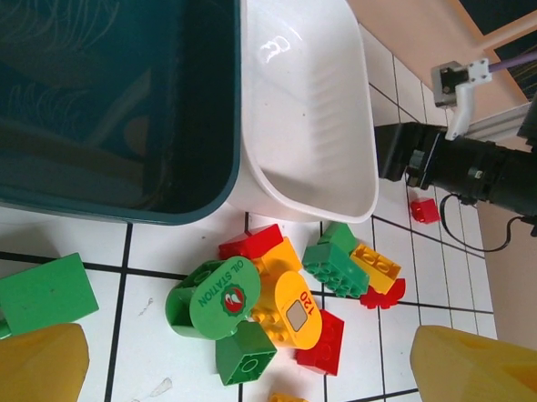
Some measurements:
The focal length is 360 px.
If you swept your eyes up from the bottom edge of the picture, which of the green plastic brick at 333,268 or the green lego brick at 244,354 would you come to first?
1. the green lego brick 2. the green plastic brick
1

Plotting raw top-origin pixel (x, y) centers on a standard y-up chart, which point sits nearer the chart's bottom, the green lego brick at 244,354 or the green plastic brick at 333,268?
1. the green lego brick 2. the green plastic brick
2

Sweeping the green plastic brick at 333,268 away from the green lego brick at 244,354 means moving it which way in the image, left or right?
1. left 2. right
2

To look directly at the dark teal container at 96,97, should a person sharing the camera's viewpoint turn left or right?
1. left 2. right
1

If you extend the line from the green lego brick at 244,354 through the green plastic brick at 333,268 beyond the green plastic brick at 333,268, does it keep heading right or left horizontally?
1. left 2. right
2

